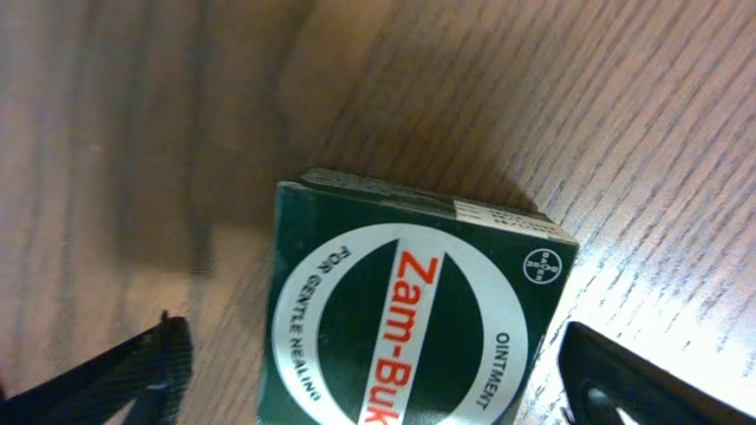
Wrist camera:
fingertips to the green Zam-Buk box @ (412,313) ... 0.02 meters
